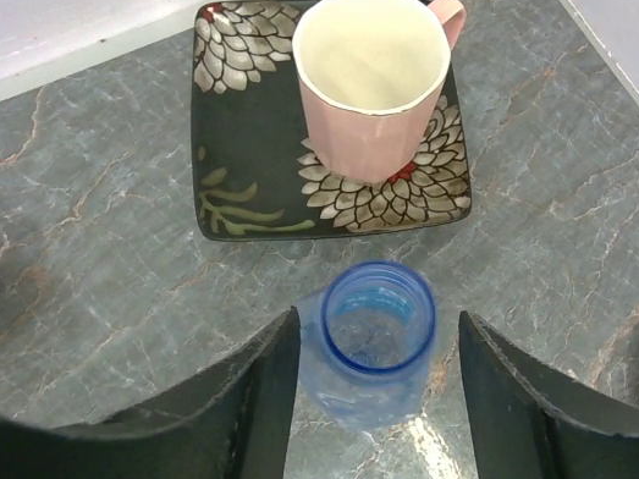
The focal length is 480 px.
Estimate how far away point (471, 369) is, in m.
0.130
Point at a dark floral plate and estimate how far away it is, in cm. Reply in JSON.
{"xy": [262, 186], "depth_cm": 34.1}
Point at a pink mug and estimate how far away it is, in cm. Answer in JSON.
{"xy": [373, 48], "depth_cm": 27.9}
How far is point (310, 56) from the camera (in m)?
0.256
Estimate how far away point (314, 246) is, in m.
0.346
